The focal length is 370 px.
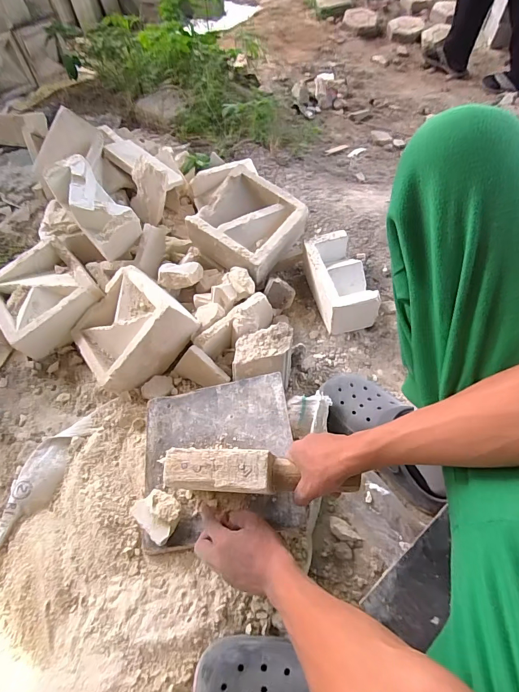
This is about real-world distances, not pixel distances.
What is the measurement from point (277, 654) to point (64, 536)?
0.355 m

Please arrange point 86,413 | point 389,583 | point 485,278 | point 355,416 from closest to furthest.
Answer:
point 485,278, point 389,583, point 355,416, point 86,413

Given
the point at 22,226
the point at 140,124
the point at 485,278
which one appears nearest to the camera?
the point at 485,278

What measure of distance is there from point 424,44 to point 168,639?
2.767 metres

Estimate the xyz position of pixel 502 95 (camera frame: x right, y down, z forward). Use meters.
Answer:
(1.151, -1.185, 1.730)

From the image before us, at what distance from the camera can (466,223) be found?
33.5cm

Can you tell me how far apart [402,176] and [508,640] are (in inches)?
15.12

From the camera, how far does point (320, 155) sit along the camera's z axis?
147.4 centimetres

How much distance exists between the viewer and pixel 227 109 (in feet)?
3.900

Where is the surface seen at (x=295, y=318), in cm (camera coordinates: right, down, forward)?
(8.1, -6.1, 81.2)

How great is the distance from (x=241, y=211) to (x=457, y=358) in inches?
24.31

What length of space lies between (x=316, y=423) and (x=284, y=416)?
2.16 inches

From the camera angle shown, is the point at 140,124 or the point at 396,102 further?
the point at 396,102

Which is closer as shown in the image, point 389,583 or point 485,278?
point 485,278

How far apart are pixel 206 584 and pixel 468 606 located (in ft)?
1.150

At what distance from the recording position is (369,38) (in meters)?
2.053

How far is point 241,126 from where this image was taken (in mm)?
1231

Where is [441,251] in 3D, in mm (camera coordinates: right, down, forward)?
(176, -92, 354)

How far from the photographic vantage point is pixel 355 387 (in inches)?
25.11

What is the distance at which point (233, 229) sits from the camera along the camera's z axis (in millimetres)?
783

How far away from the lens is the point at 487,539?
0.990 ft

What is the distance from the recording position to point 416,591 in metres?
0.423

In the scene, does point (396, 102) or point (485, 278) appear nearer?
point (485, 278)
